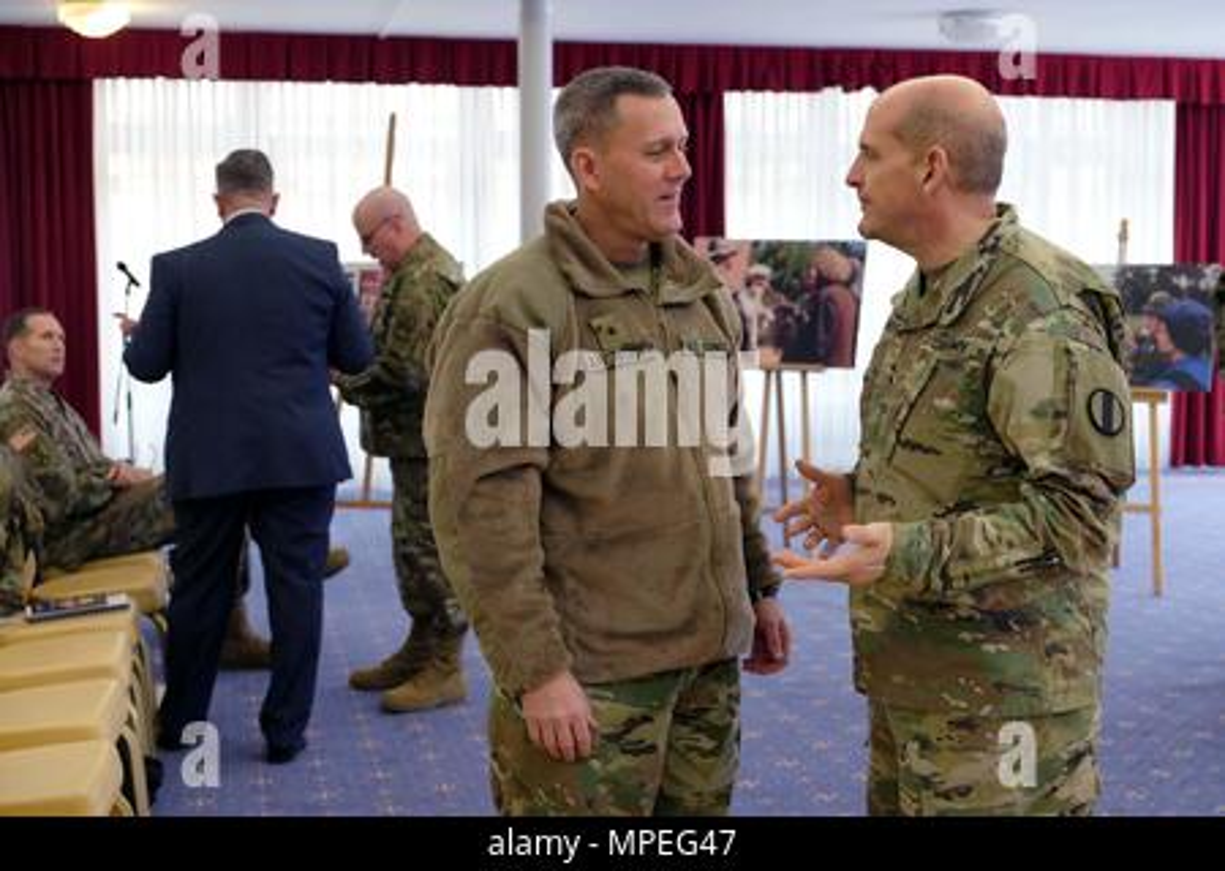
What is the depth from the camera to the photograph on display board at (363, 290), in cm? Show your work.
Edge pixels: (344, 262), (371, 323)
Actual size across the line of sight ~ 33.6 cm
Apparent size = sqrt((371 - 344)**2 + (323 - 262)**2) = 67 px
Focal length ~ 1470 px
Distance = focal length * actual size / apparent size = 1470 * 33.6 / 67 = 737.2 cm
